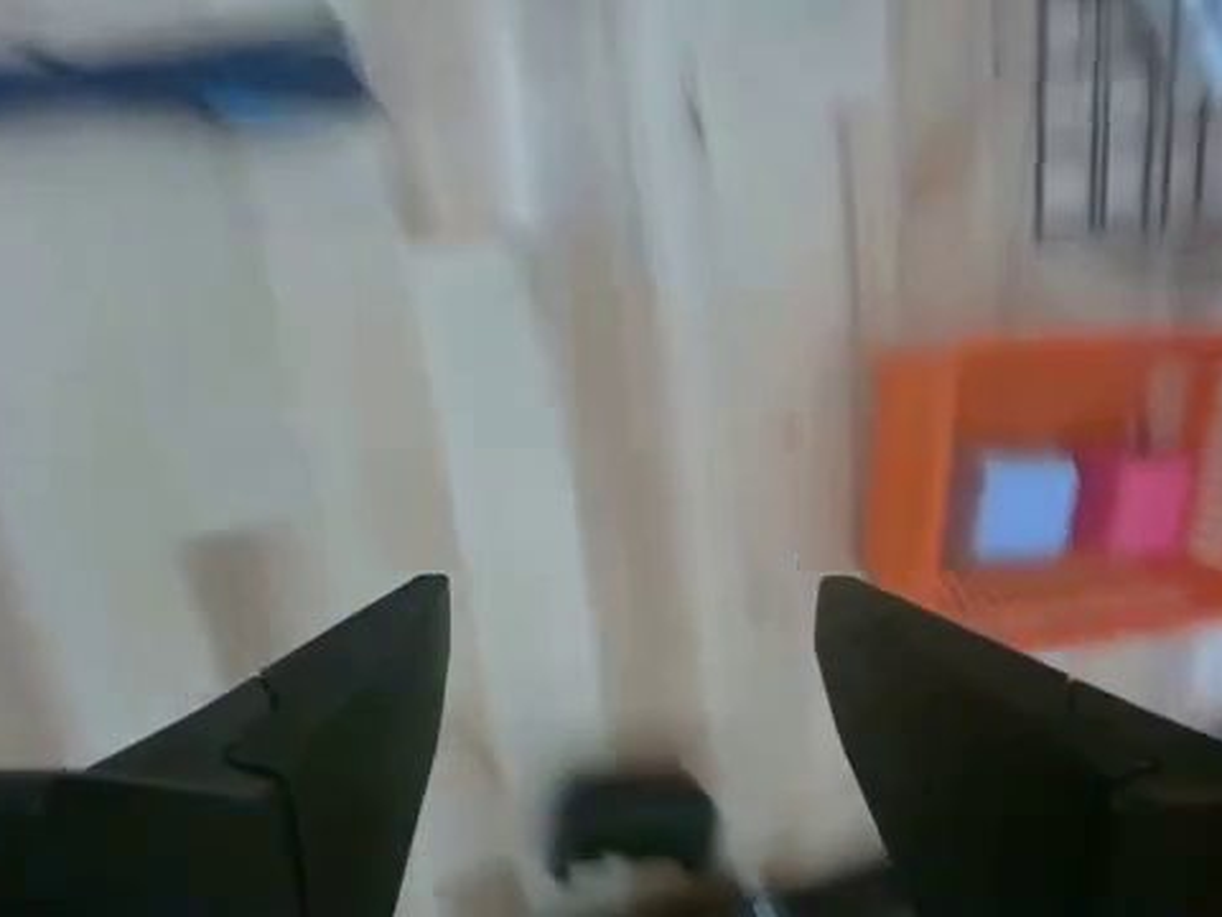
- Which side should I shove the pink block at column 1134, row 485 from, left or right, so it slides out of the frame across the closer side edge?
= left
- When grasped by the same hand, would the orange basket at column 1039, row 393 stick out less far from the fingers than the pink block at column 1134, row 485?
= no
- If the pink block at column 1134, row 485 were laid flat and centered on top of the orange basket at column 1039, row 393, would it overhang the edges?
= no
